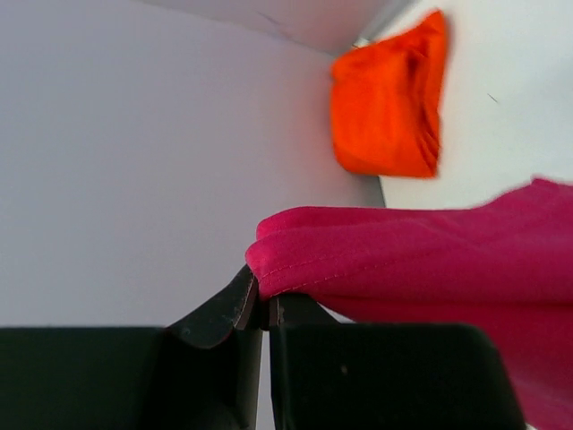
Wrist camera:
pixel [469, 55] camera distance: 0.42m
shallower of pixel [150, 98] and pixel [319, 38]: pixel [150, 98]
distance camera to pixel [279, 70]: 0.55m
